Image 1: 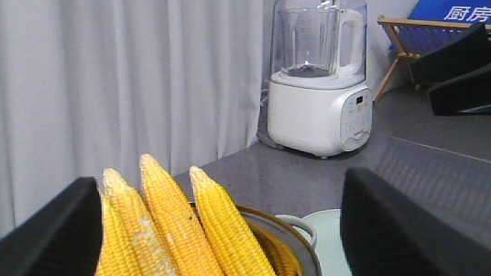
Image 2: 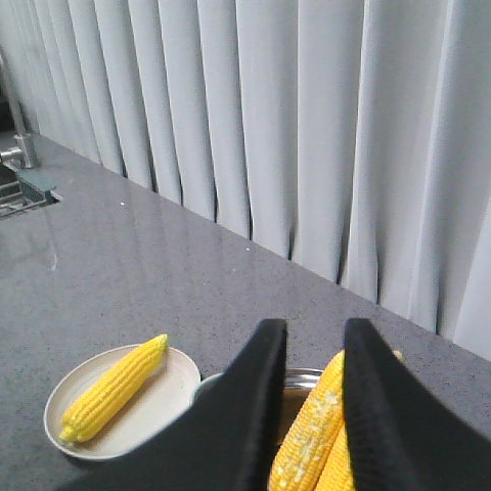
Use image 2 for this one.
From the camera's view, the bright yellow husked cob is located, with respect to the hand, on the right.
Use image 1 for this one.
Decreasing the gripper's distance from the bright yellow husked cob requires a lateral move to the left.
